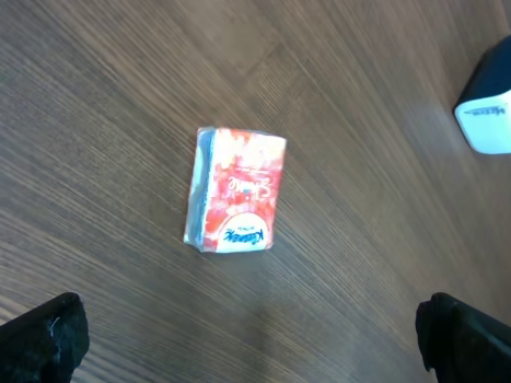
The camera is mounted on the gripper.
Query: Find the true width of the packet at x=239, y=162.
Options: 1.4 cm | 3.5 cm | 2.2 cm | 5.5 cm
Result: 5.5 cm
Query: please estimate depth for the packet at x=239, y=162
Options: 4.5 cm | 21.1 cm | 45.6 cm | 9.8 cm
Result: 21.1 cm
